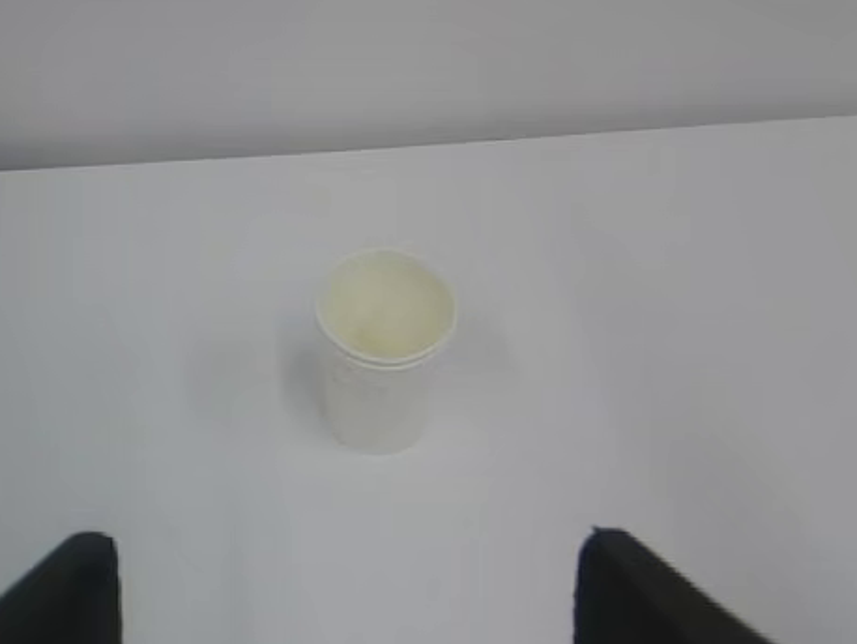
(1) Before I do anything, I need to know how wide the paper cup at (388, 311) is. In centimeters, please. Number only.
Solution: 5.3
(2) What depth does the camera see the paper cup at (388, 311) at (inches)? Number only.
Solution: 18.7
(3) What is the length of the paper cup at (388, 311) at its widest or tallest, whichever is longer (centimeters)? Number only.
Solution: 10.4
